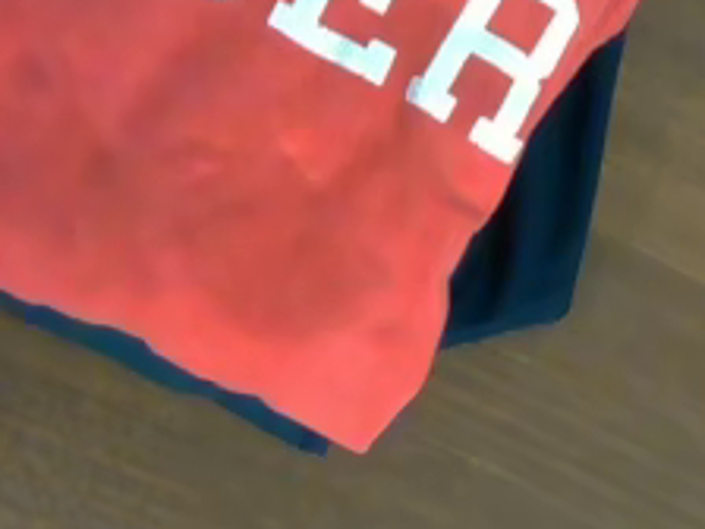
Of the spot at pixel 586,177 and the spot at pixel 426,206, which is a longer way from the camera?
The spot at pixel 586,177

Is the spot at pixel 297,96 farther from the camera than the spot at pixel 665,26? Return a boolean.
False

Guess how far the spot at pixel 451,432 is from the lens. Give it in centimeters.
Approx. 38.0 cm

Give an estimate of the distance between the spot at pixel 4,55 and the spot at pixel 297,96. Give it in centimeters.
Approx. 7.1 cm

Please tell me the depth of the spot at pixel 495,174 as seen from the camera. Give it in centimeters.
Approx. 28.5 cm

camera to the spot at pixel 4,55 distance pls
Give it in centimeters.
Approx. 28.1 cm

Taking depth into account, what's the distance between the spot at pixel 665,26 and the spot at pixel 426,206, in centimeters?
Approx. 18.1 cm

